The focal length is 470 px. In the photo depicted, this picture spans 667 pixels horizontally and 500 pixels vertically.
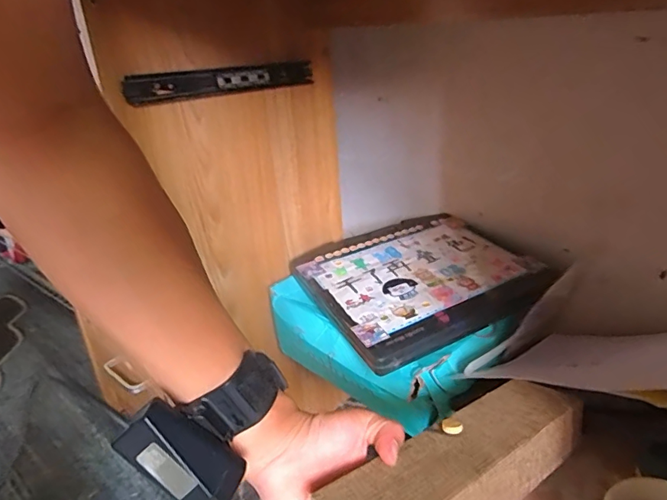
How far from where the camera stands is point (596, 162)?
65.0cm

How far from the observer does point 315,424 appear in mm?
325

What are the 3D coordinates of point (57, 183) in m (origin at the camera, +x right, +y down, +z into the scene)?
(-0.132, -0.032, 0.241)

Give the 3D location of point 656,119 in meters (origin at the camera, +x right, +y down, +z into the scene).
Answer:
(0.411, -0.166, 0.570)

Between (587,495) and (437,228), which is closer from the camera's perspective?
(587,495)

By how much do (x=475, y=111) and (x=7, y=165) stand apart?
0.646 metres

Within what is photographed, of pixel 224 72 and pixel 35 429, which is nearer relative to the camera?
pixel 224 72

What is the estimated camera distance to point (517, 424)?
0.352 meters

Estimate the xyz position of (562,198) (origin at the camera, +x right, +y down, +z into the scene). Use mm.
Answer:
(349, -79, 696)

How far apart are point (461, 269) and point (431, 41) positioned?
0.362m

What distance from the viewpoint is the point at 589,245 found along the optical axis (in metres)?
0.673

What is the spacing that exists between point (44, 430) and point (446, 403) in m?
0.778

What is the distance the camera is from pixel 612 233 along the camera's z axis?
25.54 inches

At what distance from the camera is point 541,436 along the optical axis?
343mm

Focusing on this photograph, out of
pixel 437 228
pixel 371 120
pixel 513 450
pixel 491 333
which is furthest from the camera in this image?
pixel 371 120

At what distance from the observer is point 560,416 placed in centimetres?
36.1

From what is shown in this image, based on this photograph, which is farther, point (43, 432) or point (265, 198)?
point (43, 432)

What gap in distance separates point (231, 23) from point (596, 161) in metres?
0.533

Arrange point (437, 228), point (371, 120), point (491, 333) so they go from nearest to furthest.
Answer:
point (491, 333) < point (437, 228) < point (371, 120)

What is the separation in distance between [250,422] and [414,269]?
37.4 cm

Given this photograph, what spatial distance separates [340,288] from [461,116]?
0.355 m

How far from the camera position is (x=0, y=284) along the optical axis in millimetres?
1530

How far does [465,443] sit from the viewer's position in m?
0.335
